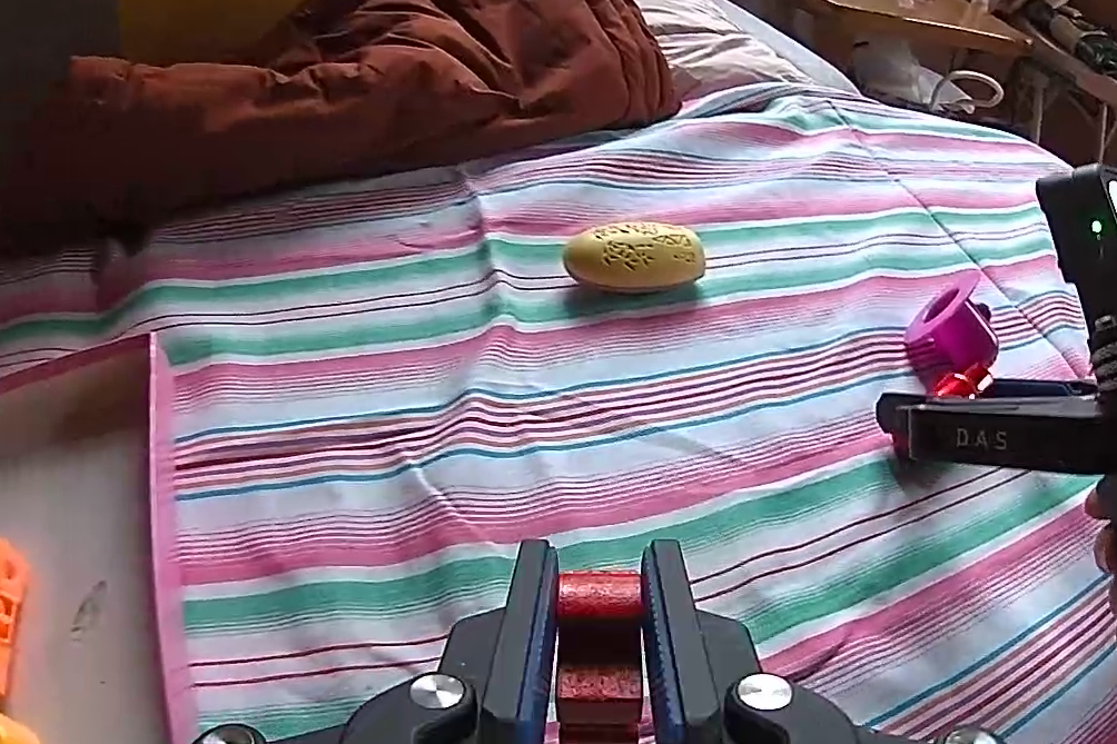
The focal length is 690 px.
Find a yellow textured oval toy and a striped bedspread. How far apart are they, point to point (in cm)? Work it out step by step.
Yellow textured oval toy: pixel (615, 255), depth ≈ 33.9 cm
Striped bedspread: pixel (399, 395), depth ≈ 28.8 cm
Offset across the image ≈ 11.7 cm
Depth offset = 33.9 − 28.8 = 5.1 cm
Total distance = √(offset across the image² + depth offset²) = √(11.7² + 5.1²) = 12.8 cm
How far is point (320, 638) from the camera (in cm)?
20.5
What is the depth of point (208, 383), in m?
0.274
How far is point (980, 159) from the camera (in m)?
0.551
